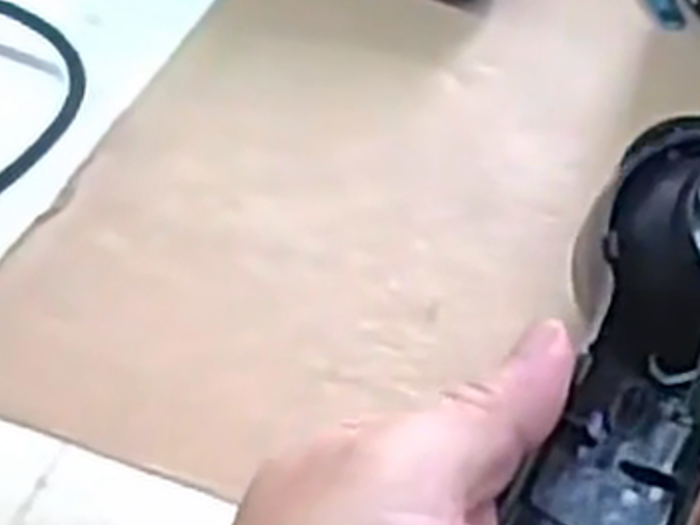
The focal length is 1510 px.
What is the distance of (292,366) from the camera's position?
18.43 inches

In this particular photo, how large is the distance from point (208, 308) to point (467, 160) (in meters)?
0.105

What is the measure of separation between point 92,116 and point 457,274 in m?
0.146

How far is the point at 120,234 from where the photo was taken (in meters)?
0.503

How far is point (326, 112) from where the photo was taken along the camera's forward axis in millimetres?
537

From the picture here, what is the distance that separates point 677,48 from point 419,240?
13.1 cm

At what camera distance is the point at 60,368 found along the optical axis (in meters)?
0.472

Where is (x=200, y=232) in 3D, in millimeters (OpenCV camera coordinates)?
(-48, -10, 503)

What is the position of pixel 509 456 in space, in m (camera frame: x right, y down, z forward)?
(0.036, 0.043, 0.335)

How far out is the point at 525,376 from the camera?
343 millimetres

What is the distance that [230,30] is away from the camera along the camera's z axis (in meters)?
0.567

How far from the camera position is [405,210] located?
50.9 cm

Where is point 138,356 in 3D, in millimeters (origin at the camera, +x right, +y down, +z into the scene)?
(-64, 29, 473)

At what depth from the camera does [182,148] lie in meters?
0.528

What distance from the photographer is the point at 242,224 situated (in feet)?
1.655

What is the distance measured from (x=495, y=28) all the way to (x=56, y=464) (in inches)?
9.04

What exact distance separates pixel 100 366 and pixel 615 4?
0.779 ft

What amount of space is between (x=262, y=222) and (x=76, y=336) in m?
0.071
